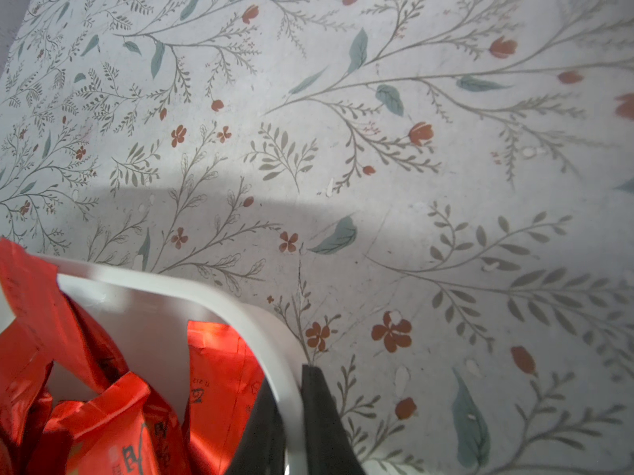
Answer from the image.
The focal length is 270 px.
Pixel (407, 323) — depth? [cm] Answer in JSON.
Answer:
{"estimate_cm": 12.7}
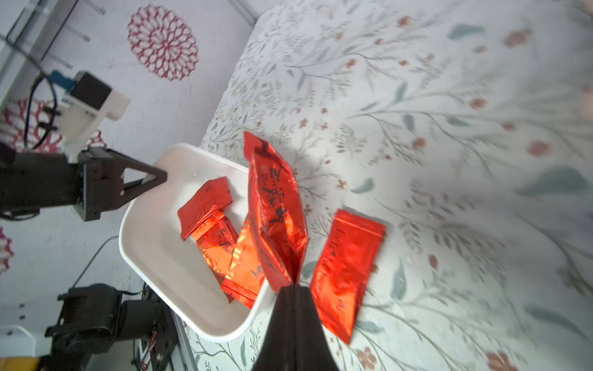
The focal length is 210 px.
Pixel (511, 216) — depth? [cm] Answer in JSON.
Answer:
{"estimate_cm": 14.7}
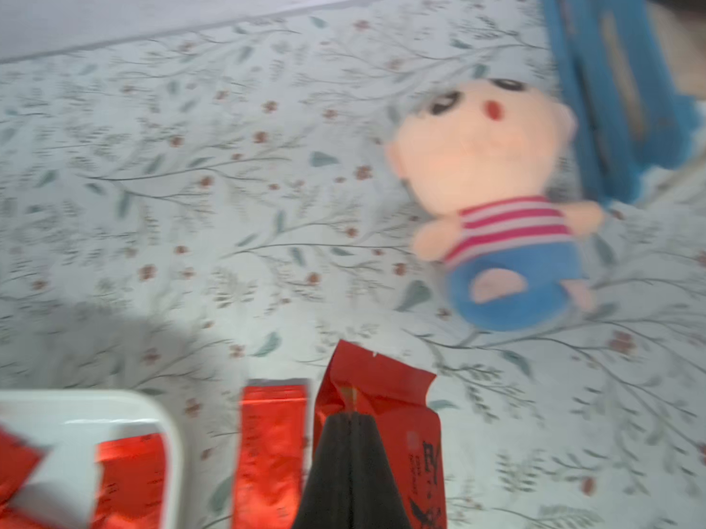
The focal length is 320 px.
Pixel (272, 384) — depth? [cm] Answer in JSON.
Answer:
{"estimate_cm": 26.9}
